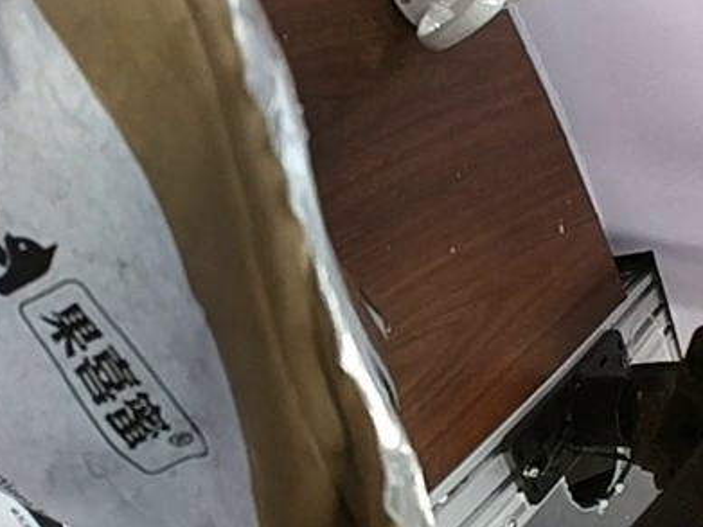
depth of pixel <675, 272>
Measure in centimetres.

roughly 60.5 cm

Can you tell how far pixel <299, 44> is from the camera? Measure in centimetres.

roughly 41.6 cm

Tell me the distance between the camera and pixel <213, 231>. Measure in centimetres.

roughly 7.3 cm

Could you estimate how far pixel <195, 247> is from the camera? Measure in centimetres.

roughly 7.6 cm

